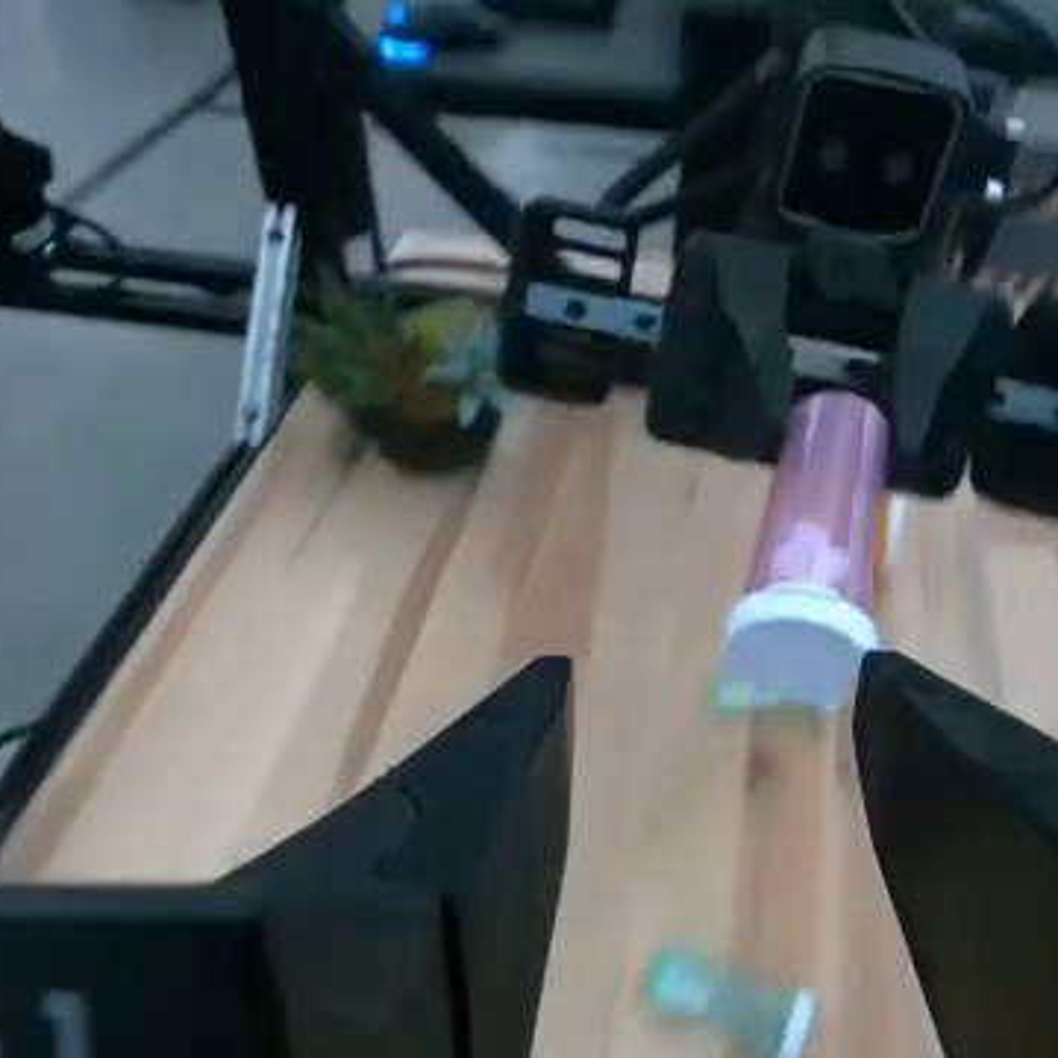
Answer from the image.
Operator: I'm wondering whether the bottle is less wide than 2 in. Return a boolean.
Robot: True
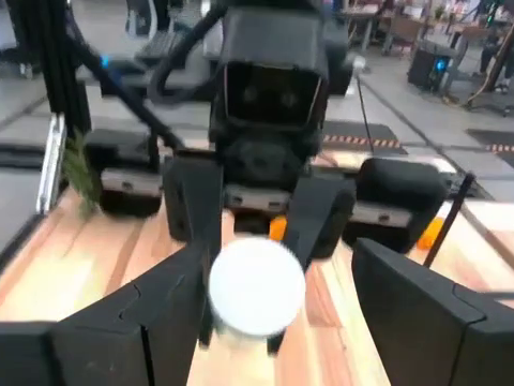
Operator: I'm wondering whether the white cap is less wide than 2.4 in. Return a boolean.
Robot: True
